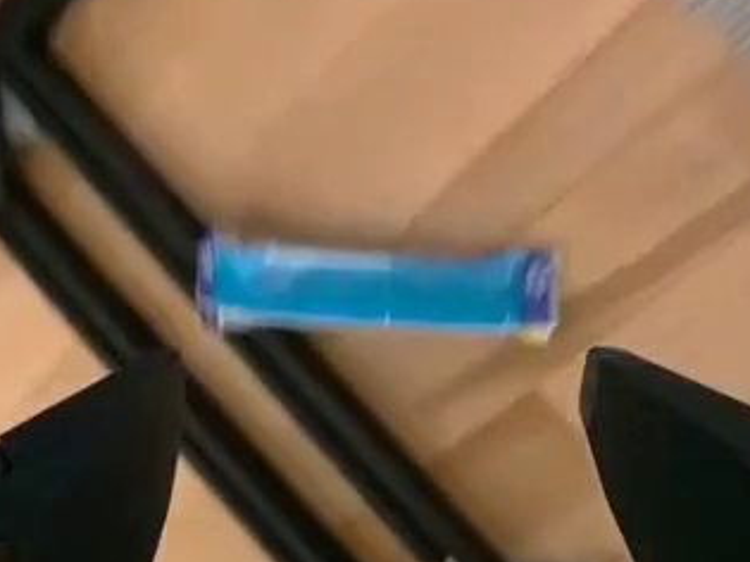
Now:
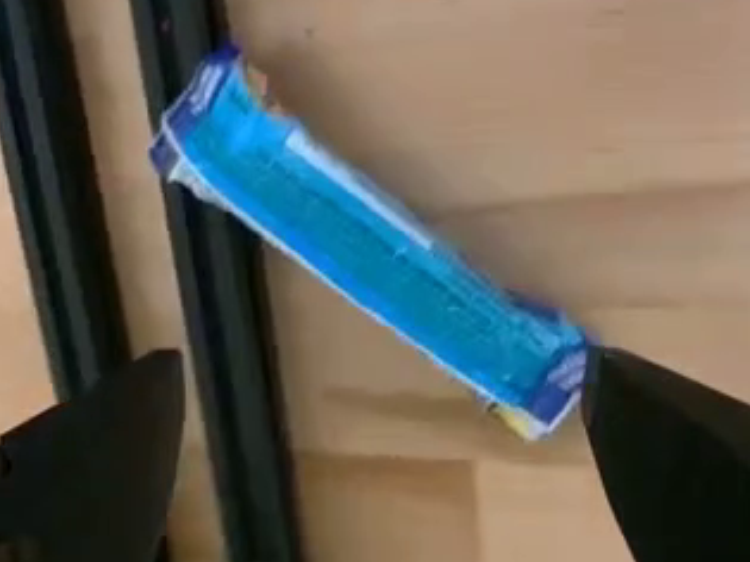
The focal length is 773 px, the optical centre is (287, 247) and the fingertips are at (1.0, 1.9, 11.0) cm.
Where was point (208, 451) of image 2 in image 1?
[373, 510]
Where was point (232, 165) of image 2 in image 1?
[248, 297]
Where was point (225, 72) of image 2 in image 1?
[212, 245]
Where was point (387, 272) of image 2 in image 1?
[376, 299]
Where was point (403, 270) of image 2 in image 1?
[384, 290]
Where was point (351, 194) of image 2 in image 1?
[322, 267]
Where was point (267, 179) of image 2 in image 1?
[271, 291]
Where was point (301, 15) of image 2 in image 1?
[242, 182]
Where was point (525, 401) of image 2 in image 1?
[523, 319]
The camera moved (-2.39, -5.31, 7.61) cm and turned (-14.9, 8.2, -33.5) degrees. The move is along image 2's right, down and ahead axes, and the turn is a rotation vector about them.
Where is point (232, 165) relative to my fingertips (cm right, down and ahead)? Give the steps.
In image 1: (248, 297)
Lens distortion: small
Without the rotation = (248, 297) rotated by (14.9, -8.2, 33.5) degrees = (176, 40)
Disparity in y = 40 − 165 = -125 px
Pixels from centre = 40 − 247 = -207 px
Depth = (focal length × move down − pixels from centre × move ahead) / disparity = (773 × (-5.31) − (-207) × 7.61) / (-125) = (-4104.63 − (-1575.27)) / (-125) = -2529.36 / (-125) = 20.2 cm
Right of the camera = (x − centre x) × depth / focal length = (232 − 287) × 20.2 / 773 = -1.4 cm
Down from the camera = (y − centre y) × depth / focal length = (165 − 247) × 20.2 / 773 = -2.1 cm
Offset = (right, down, depth) − fingertips = (-1.4, -2.1, 20.2) − (1.0, 1.9, 11.0) = (-2.4, -4.0, 9.2) cm
Between the fingers? no
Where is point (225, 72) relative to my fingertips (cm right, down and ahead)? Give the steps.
In image 1: (212, 245)
Lens distortion: small
Without the rotation = (212, 245) rotated by (14.9, -8.2, 33.5) degrees = (173, -30)
Disparity in y = -30 − 72 = -102 px
Pixels from centre = -30 − 247 = -277 px
Depth = (focal length × move down − pixels from centre × move ahead) / disparity = (773 × (-5.31) − (-277) × 7.61) / (-102) = (-4104.63 − (-2107.97)) / (-102) = -1996.66 / (-102) = 19.6 cm
Right of the camera = (x − centre x) × depth / focal length = (225 − 287) × 19.6 / 773 = -1.6 cm
Down from the camera = (y − centre y) × depth / focal length = (72 − 247) × 19.6 / 773 = -4.4 cm
Offset = (right, down, depth) − fingertips = (-1.6, -4.4, 19.6) − (1.0, 1.9, 11.0) = (-2.6, -6.3, 8.6) cm
Between the fingers? no
